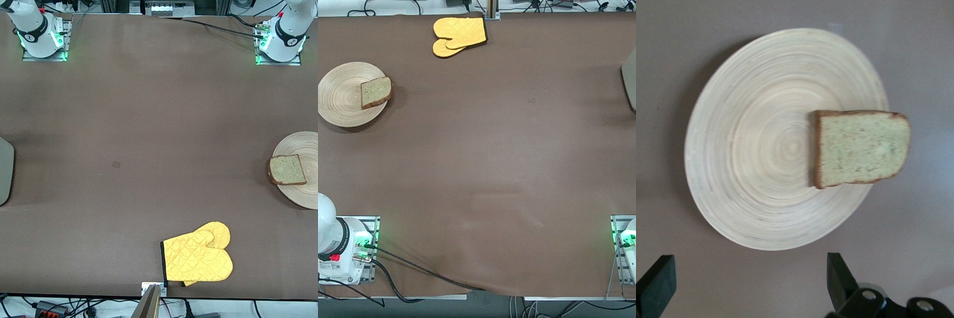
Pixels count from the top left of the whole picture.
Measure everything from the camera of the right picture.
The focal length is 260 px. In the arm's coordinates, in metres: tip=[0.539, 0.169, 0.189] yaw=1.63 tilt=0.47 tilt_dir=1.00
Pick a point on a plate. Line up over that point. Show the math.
Plate: at (747, 152)
Going straight down, the gripper lands at: (706, 169)
Gap right in the picture ≈ 0.059 m
Gap up in the picture ≈ 0.009 m
Picture right, in the arm's axes = (cos(yaw), sin(yaw)) = (cos(1.63), sin(1.63)) = (-0.059, 0.998)
Picture up, in the arm's axes = (-sin(yaw), cos(yaw)) = (-0.998, -0.059)
Move = gap right * picture right + gap up * picture up = 0.059 * (-0.059, 0.998) + 0.009 * (-0.998, -0.059) = (-0.012, 0.058) m
New position = tip + move = (0.539, 0.169) + (-0.012, 0.058) = (0.527, 0.227) m
Length of the move = sqrt((-0.012)^2 + 0.058^2) = 0.059 m
Already lined up (within 0.02 m)? 0.059 >= 0.02, so no
